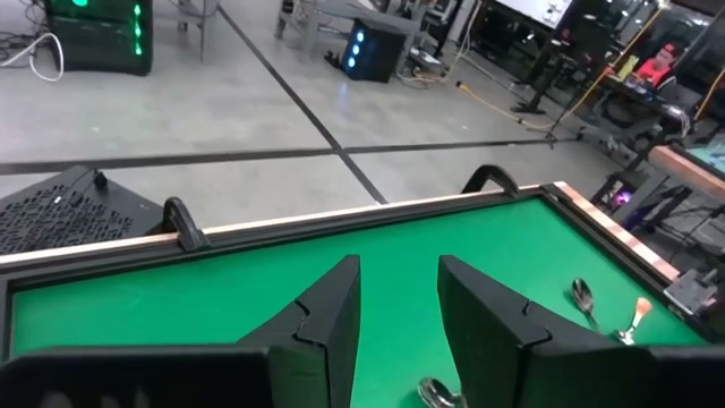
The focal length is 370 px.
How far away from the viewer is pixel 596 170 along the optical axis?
361.8 centimetres

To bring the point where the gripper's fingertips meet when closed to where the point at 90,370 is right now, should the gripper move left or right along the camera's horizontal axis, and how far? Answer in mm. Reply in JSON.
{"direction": "left", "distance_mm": 37}

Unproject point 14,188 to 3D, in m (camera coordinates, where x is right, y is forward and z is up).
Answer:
(-1.295, 1.336, 0.069)

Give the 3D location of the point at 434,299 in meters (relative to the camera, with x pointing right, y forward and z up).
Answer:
(0.085, 0.459, -0.115)

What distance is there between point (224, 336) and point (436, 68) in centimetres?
415.8

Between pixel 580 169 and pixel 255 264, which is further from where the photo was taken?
pixel 580 169

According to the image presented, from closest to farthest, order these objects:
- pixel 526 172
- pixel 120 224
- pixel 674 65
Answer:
pixel 120 224 → pixel 526 172 → pixel 674 65

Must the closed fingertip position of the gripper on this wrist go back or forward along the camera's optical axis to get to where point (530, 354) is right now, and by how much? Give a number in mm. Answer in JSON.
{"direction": "back", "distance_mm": 52}

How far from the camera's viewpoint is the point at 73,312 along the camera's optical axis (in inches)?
12.04

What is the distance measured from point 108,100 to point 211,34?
98.9 cm

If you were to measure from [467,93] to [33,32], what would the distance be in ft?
12.08

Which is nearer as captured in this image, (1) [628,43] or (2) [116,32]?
(2) [116,32]

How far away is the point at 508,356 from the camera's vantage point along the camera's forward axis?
0.06 metres

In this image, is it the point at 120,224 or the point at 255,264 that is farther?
the point at 120,224

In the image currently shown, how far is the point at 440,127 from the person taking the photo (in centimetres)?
310.7

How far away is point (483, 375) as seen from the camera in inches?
2.96

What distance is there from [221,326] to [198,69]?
101.99 inches

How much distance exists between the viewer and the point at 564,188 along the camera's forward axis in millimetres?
852

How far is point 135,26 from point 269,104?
832mm

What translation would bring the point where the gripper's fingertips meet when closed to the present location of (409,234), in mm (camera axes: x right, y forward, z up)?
(53, 432, -20)

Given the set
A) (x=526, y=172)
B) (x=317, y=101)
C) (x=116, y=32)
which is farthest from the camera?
(x=526, y=172)

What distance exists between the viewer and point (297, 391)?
44mm

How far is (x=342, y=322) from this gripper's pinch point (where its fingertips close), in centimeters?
4.1

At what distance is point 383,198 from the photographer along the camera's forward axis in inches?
80.24

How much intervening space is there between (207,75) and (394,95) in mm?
1589

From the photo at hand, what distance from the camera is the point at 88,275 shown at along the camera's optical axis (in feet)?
1.08

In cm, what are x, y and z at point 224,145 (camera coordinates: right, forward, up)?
(-75.0, 194.0, 32.8)
